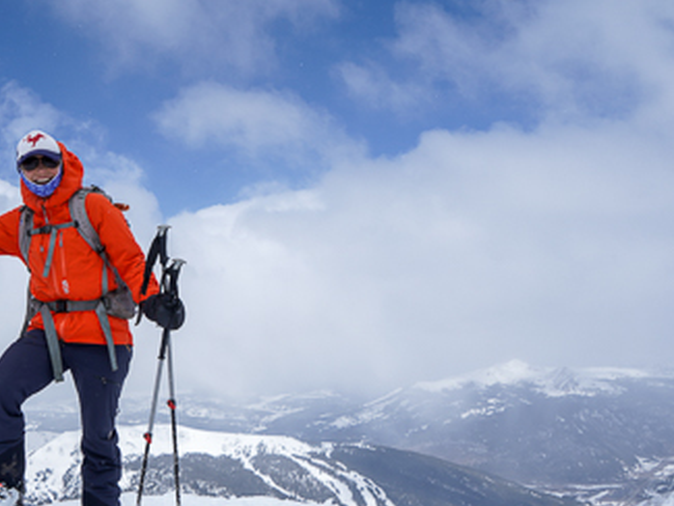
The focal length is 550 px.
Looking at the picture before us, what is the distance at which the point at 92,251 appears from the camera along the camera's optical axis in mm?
6016

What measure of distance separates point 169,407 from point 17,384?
180cm

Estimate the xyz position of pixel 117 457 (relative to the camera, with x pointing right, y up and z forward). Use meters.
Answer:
(-2.71, -2.49, 6.12)

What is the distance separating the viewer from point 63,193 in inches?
237

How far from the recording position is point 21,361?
5.67 m

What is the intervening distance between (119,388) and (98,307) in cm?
105

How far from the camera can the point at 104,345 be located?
6.05 meters

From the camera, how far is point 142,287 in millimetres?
5885

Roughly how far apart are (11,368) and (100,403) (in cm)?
109

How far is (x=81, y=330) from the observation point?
5893 mm

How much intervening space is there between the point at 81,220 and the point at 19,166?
1.01m

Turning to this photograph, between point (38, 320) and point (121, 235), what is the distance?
5.11 ft

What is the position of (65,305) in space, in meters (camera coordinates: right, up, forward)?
(-3.26, -0.62, 5.98)

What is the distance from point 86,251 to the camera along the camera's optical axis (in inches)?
236

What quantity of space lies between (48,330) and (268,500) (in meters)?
8.59

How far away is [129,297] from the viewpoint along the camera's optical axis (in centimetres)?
617

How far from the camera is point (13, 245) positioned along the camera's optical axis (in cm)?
640

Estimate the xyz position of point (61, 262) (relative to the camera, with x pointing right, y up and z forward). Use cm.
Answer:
(-325, -10, 590)
